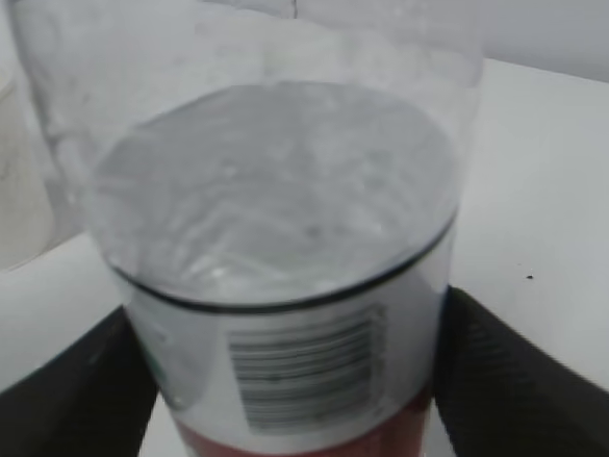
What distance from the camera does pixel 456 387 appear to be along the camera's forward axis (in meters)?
0.11

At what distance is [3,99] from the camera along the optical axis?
21.3cm

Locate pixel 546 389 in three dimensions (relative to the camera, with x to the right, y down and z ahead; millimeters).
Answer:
(36, 24, 79)

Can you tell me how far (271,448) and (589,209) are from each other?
19.9cm

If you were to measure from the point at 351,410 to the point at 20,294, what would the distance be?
0.703 ft

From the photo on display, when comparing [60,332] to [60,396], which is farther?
[60,332]

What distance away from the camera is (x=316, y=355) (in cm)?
6.4

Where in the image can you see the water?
[278,184]

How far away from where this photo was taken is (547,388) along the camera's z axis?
79 millimetres

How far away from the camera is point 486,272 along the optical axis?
8.14 inches

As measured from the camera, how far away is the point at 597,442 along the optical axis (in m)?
0.07

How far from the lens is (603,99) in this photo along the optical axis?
0.965ft

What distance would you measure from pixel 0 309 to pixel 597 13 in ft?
1.39

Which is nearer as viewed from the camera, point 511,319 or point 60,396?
point 60,396

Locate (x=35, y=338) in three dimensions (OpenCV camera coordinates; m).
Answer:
(-0.112, 0.046, 0.215)

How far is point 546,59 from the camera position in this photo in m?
0.41

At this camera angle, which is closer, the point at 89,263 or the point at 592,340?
the point at 592,340
